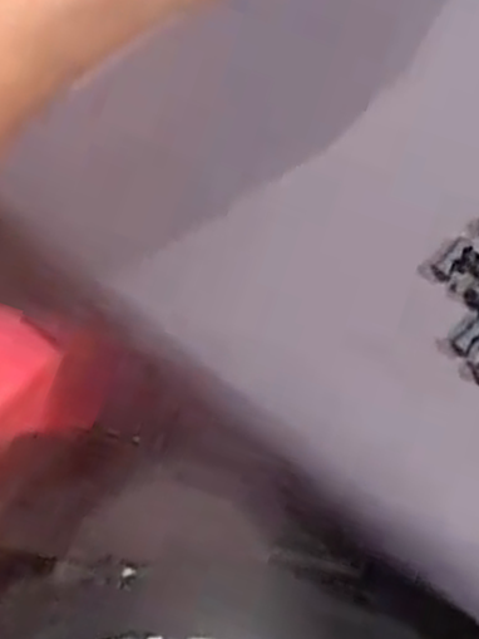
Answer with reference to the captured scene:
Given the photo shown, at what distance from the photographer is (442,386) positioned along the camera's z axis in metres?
0.360

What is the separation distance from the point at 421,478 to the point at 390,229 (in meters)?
0.094

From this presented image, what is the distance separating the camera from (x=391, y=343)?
36.4 cm

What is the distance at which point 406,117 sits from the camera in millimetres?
350

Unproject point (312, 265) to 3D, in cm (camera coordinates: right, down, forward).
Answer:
(2.8, -2.1, 36.3)

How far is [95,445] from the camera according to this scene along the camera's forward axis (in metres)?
0.404

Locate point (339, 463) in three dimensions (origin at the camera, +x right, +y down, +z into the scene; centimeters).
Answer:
(3.8, 5.3, 36.5)

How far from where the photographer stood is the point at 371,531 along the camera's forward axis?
0.364m

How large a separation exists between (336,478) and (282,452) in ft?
0.073

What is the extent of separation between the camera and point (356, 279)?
0.364 metres

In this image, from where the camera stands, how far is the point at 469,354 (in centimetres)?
32.5

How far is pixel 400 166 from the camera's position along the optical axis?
355 millimetres

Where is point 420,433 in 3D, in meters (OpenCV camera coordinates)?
(0.069, 0.042, 0.362)

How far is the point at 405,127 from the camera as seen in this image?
351 mm
